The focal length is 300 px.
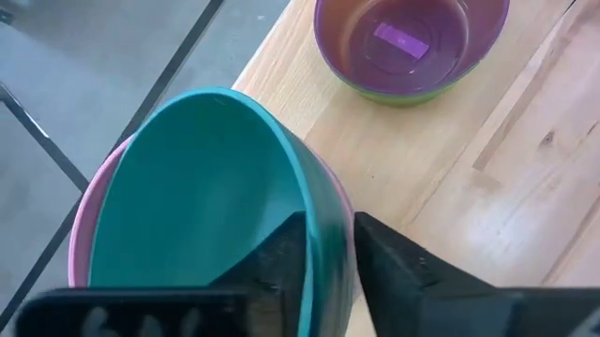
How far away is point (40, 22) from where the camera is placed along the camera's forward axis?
6.051ft

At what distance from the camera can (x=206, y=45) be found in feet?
4.834

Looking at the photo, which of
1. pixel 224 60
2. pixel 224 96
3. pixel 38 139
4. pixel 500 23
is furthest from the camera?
pixel 38 139

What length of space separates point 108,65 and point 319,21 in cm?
184.9

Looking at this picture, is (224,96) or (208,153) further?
(208,153)

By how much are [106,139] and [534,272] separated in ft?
5.929

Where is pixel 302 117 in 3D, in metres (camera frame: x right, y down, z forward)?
(0.000, -0.046, 0.257)

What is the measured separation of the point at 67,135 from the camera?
5.427ft

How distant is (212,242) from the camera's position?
178 millimetres

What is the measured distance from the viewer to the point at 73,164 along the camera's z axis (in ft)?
5.299

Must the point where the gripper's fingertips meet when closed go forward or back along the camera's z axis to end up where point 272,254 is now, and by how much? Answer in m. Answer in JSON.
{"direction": "back", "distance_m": 0.038}

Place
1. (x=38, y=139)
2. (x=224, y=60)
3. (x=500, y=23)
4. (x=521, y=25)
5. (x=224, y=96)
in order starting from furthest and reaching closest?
1. (x=38, y=139)
2. (x=224, y=60)
3. (x=521, y=25)
4. (x=500, y=23)
5. (x=224, y=96)

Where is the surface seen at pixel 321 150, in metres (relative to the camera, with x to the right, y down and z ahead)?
(0.015, -0.017, 0.248)

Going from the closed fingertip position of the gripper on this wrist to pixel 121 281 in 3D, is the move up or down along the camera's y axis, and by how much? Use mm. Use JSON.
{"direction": "down", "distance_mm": 37}

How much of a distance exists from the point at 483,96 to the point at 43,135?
2197 mm

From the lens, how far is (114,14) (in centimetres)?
168.3

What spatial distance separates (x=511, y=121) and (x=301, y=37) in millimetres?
256

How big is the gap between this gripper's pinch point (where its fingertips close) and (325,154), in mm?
141

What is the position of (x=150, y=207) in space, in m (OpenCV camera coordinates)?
(-0.083, 0.020, 0.165)

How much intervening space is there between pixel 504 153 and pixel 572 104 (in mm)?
86

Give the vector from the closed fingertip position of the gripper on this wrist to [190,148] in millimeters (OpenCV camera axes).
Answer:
(-70, -31, 52)

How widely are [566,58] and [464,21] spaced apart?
0.701ft

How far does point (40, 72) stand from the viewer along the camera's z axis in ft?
5.872

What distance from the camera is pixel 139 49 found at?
1.596 meters

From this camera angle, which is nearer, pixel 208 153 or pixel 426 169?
pixel 208 153

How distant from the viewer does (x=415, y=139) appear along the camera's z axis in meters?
0.229

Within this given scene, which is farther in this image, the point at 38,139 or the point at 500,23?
the point at 38,139
